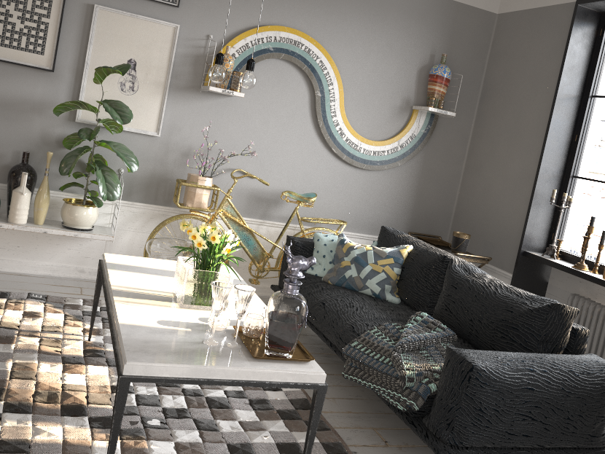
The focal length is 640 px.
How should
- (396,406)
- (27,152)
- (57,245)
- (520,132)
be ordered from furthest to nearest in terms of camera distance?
(520,132)
(57,245)
(27,152)
(396,406)

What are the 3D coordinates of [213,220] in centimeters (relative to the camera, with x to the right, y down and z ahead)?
(-64, -5, 465)

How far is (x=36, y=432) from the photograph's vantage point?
2.51 metres

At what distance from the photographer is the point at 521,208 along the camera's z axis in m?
4.80

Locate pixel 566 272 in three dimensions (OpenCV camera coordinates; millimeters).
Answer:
(1765, 302, 4324)

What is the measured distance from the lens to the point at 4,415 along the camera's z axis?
8.50ft

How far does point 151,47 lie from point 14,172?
1.24m

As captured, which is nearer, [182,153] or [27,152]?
[27,152]

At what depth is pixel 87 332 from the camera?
361cm

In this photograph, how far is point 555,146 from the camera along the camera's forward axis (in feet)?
15.2

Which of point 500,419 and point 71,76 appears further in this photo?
point 71,76

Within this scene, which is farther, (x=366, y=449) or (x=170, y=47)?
(x=170, y=47)

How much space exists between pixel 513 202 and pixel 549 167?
0.40m

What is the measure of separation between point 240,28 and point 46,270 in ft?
7.25

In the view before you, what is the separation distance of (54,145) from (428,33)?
3.01 metres

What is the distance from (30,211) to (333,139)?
7.43 ft

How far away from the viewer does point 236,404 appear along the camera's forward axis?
3.10 m

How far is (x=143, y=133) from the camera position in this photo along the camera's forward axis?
14.9 feet

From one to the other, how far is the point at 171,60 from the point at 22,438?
2.85 m

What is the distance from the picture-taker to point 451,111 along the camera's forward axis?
5.39 m

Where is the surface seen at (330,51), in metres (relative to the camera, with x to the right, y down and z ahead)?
(0.22, -1.36, 4.92)

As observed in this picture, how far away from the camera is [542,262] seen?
453 centimetres

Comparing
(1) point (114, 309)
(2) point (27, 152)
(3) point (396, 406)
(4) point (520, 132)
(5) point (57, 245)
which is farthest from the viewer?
(4) point (520, 132)
